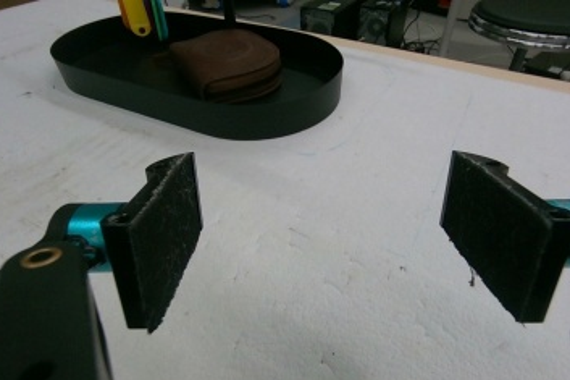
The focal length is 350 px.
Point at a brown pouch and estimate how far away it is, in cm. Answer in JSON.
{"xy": [226, 60], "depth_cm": 30.3}
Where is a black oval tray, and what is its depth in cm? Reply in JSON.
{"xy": [162, 97], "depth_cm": 26.9}
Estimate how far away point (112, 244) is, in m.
0.071
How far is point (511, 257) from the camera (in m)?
0.081
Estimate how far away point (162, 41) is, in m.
0.417
